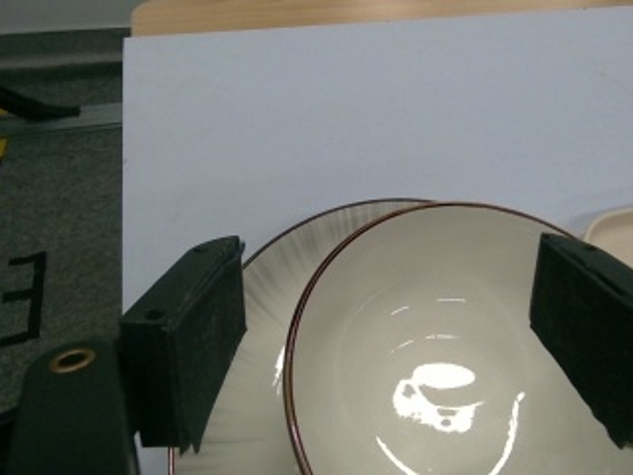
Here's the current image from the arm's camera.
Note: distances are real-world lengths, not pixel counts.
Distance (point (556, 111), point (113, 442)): 33.0 centimeters
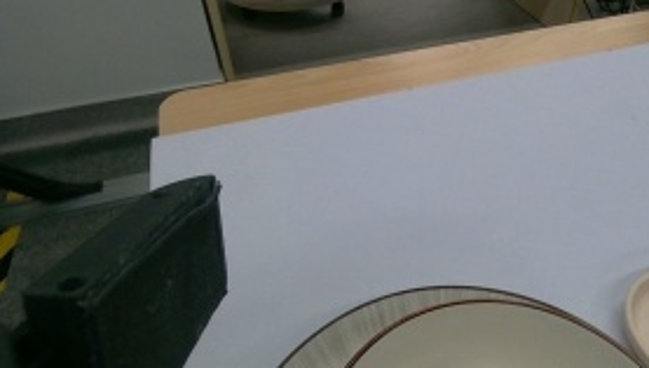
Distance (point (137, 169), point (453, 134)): 110.7 centimeters
